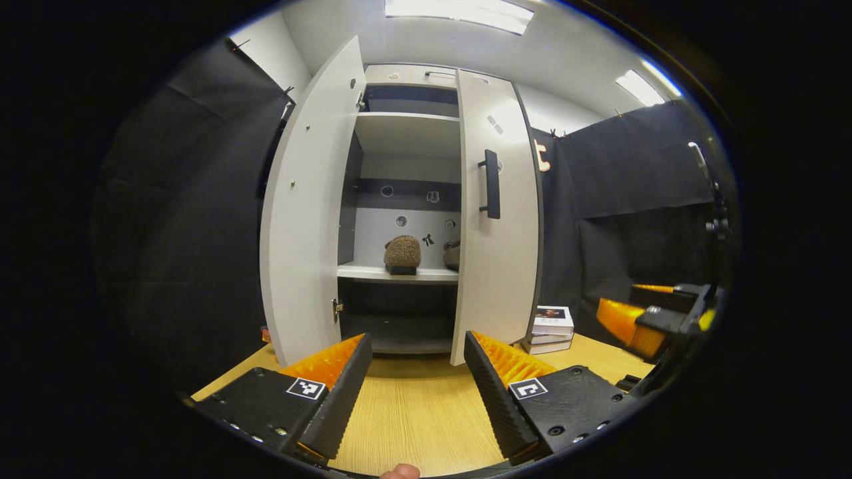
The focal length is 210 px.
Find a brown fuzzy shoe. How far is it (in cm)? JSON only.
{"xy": [403, 247], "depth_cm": 41.9}
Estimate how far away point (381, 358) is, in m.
0.543
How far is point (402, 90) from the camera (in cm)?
52.0
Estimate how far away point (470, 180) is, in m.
0.324
